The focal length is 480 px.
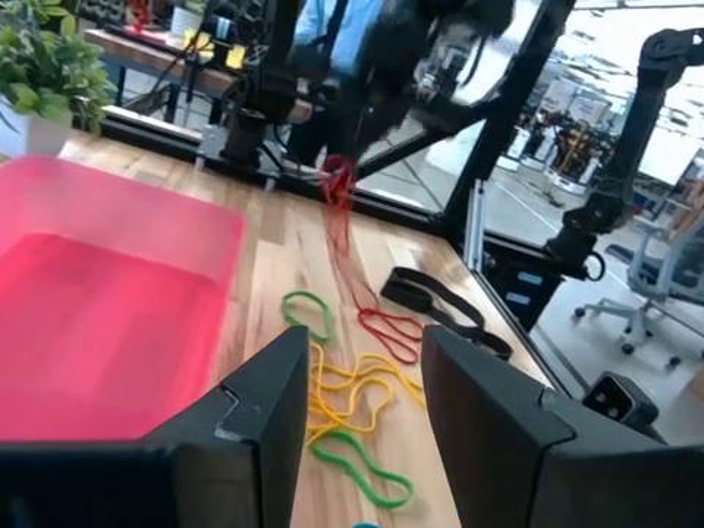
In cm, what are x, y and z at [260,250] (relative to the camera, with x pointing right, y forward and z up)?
(-10.3, 53.1, 1.6)

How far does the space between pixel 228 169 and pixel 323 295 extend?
322 millimetres

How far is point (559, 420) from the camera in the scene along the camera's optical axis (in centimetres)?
6.5

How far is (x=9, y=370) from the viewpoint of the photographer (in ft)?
0.88

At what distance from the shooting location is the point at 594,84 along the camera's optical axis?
3866 mm

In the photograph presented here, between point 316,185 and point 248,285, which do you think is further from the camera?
point 316,185

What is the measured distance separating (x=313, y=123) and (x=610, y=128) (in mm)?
3923

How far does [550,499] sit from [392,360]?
0.38 m

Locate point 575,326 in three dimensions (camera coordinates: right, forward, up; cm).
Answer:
(117.3, 253.4, -32.8)

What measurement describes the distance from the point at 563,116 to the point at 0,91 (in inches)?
166.19

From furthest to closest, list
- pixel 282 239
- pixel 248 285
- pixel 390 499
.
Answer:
pixel 282 239
pixel 248 285
pixel 390 499

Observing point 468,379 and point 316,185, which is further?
point 316,185

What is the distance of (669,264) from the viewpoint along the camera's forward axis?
221.0 cm

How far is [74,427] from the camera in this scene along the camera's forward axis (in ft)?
0.67

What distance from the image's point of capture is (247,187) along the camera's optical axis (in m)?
0.70

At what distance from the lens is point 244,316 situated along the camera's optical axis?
408 millimetres

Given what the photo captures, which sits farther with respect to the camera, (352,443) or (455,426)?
(352,443)

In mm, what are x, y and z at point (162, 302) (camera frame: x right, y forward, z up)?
(-155, 381, -32)

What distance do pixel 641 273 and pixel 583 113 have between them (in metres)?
2.11

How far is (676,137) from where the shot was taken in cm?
334.3

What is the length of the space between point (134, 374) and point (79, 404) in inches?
4.02

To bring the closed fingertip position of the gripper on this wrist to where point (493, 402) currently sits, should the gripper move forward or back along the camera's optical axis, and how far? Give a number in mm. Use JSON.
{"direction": "back", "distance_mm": 37}

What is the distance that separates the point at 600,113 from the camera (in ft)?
12.75

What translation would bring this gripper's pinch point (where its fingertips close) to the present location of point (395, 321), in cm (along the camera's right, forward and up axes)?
(3.9, 38.6, -4.0)

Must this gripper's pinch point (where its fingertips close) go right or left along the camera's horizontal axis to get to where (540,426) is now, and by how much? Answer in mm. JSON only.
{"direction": "right", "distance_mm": 20}

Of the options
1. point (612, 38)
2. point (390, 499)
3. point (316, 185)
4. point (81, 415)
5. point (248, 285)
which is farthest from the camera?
point (612, 38)

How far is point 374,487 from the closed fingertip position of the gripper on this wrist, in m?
0.22
